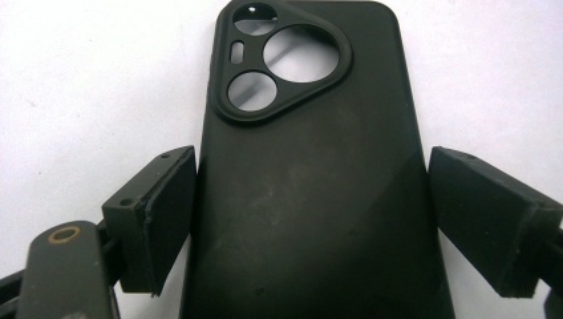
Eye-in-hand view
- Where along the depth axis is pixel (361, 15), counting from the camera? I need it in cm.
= 10.6
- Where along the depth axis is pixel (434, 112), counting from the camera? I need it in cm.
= 11.5
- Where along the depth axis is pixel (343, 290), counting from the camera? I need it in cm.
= 7.4
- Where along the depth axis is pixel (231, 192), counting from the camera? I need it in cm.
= 8.4
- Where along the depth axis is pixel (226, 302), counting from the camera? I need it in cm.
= 7.4
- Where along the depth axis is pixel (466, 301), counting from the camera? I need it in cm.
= 8.9
